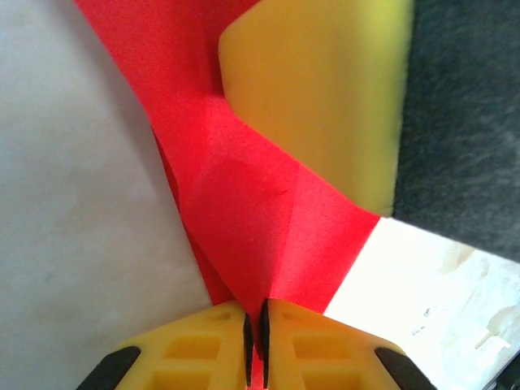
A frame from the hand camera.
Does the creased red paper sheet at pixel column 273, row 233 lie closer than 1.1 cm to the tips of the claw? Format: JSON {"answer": false}
